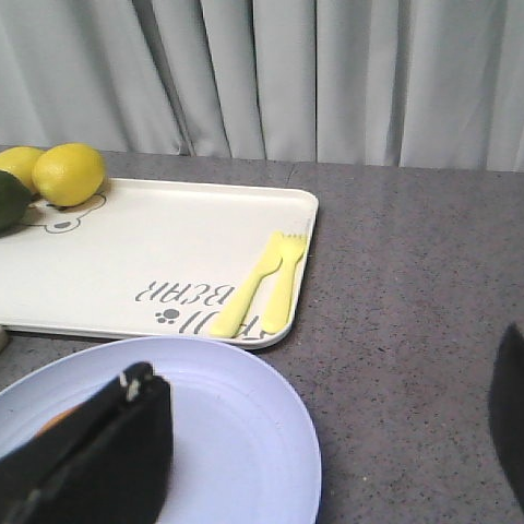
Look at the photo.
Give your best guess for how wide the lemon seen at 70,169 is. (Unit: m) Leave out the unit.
0.075

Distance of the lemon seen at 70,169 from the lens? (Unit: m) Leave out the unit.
0.575

